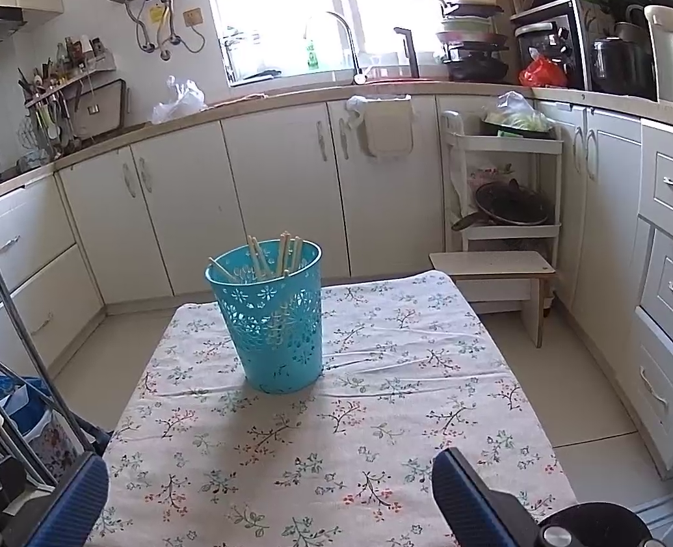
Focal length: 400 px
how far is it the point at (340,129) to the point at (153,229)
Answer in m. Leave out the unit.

0.82

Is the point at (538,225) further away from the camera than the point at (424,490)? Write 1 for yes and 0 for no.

1

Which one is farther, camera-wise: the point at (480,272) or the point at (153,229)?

point at (153,229)

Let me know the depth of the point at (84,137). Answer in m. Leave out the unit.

1.65

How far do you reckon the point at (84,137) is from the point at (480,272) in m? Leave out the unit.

1.86

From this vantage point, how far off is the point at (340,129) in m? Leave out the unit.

1.33

